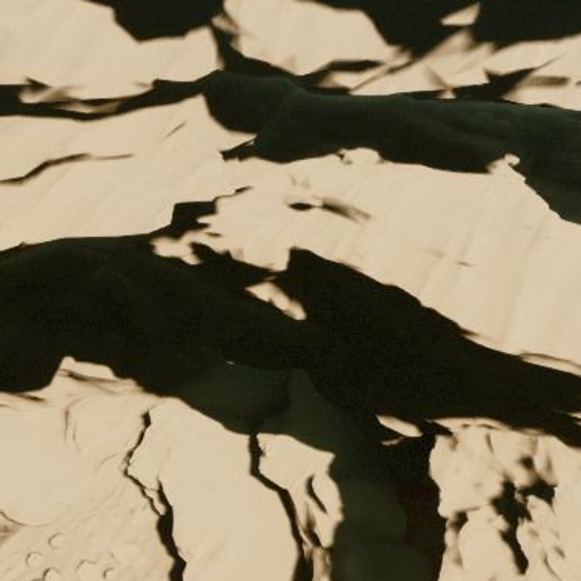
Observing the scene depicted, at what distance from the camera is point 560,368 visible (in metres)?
10.5

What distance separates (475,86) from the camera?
11.2 meters

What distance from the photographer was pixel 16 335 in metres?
18.7

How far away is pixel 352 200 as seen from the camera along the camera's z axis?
37.0 feet

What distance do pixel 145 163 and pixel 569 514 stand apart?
11.7m

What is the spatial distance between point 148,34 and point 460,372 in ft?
34.7

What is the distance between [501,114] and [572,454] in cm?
924

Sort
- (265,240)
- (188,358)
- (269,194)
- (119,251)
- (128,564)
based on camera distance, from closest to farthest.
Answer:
1. (265,240)
2. (269,194)
3. (119,251)
4. (128,564)
5. (188,358)

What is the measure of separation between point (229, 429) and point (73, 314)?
747 centimetres

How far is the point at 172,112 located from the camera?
1073 centimetres

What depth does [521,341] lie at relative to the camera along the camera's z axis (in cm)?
1020

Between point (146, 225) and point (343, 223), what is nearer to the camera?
point (146, 225)

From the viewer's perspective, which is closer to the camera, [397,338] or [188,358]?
[397,338]

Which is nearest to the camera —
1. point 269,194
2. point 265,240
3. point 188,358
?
point 265,240

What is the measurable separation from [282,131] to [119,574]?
47.5 ft

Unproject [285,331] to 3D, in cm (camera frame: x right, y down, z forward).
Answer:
(-21, 125, 1459)

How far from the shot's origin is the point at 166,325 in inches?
683

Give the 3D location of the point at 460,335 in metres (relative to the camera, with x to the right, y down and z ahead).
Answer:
(3.57, 1.01, 10.79)

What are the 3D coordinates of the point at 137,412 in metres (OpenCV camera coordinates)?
(-6.47, 5.17, 19.84)

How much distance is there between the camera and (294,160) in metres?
13.0

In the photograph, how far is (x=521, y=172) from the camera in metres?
14.6

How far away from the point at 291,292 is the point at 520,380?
5.78m

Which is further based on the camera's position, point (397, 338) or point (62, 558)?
point (62, 558)
